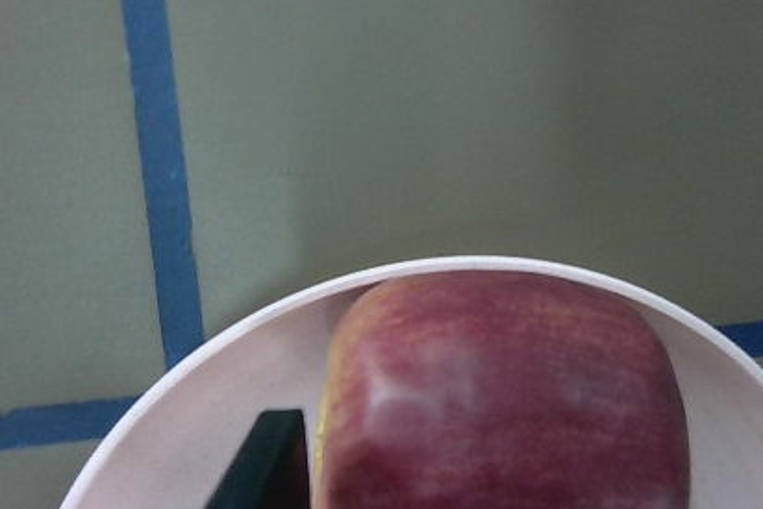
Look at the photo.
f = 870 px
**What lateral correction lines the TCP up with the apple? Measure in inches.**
Left: 0.5 inches

